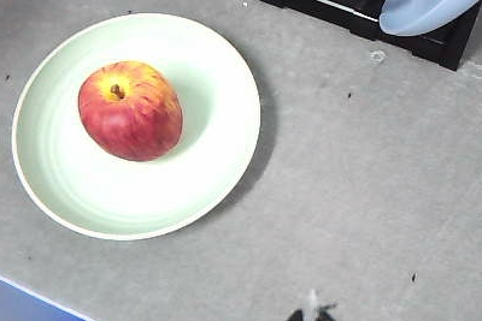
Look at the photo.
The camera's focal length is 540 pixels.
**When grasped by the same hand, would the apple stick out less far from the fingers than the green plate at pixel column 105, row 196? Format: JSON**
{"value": "yes"}

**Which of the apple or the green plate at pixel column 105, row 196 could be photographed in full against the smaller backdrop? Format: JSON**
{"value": "the apple"}

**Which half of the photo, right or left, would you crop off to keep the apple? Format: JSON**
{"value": "right"}

